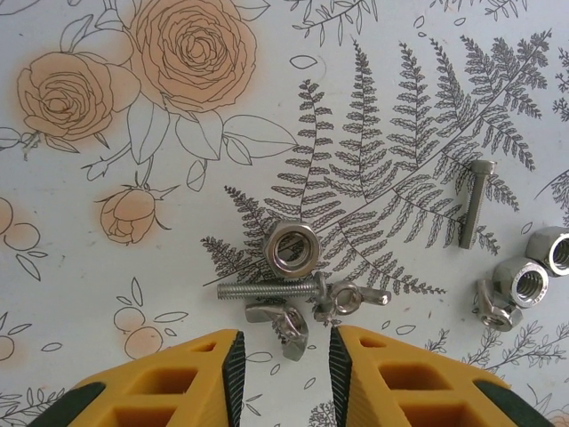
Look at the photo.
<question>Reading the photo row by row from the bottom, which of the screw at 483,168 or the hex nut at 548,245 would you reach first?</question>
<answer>the hex nut</answer>
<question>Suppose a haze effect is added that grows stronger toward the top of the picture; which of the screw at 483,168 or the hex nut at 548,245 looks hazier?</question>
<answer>the screw</answer>
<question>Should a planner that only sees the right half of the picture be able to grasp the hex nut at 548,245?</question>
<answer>yes</answer>
